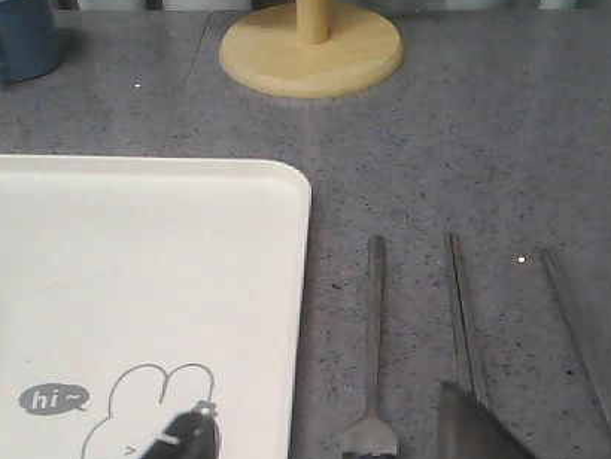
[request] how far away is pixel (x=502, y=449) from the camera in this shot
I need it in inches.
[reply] Pixel (x=502, y=449) sits about 3.7 inches away.
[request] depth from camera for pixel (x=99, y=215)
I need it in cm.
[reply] It's 44.8 centimeters away.
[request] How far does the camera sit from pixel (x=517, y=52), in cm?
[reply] Roughly 59.8 centimeters.
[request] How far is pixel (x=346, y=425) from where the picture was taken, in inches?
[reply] Around 12.9 inches.
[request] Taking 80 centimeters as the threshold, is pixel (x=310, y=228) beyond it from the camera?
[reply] No.
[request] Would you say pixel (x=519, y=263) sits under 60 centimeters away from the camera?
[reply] Yes.
